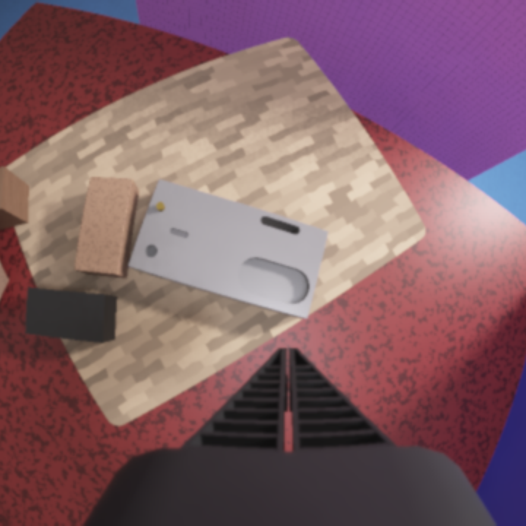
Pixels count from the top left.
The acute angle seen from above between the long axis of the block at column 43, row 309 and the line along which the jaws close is 2 degrees.
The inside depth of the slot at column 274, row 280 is 9 millimeters.
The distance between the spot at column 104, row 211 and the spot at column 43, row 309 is 112 millimeters.
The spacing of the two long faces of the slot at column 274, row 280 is 35 millimeters.
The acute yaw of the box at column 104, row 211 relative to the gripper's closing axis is 86 degrees.
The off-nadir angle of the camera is 12 degrees.
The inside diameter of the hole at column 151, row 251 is 12 millimeters.
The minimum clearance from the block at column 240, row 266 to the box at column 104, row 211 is 8 millimeters.
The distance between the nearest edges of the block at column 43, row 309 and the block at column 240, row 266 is 33 millimeters.
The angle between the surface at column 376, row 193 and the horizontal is 0 degrees.
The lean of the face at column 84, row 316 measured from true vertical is 90 degrees.
